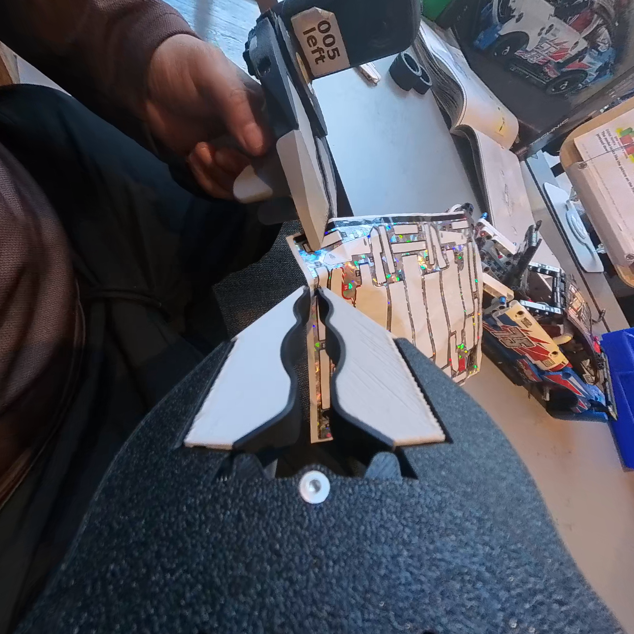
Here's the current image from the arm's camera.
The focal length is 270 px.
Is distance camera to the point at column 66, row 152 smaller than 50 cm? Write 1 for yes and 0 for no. 1
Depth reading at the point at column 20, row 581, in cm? Approximately 14.1 cm.
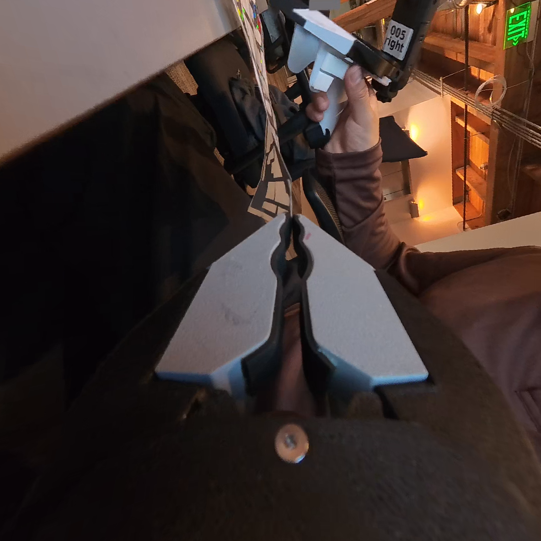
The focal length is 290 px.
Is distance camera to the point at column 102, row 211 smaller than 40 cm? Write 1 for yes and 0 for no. 1
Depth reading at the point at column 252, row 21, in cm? Approximately 20.8 cm.
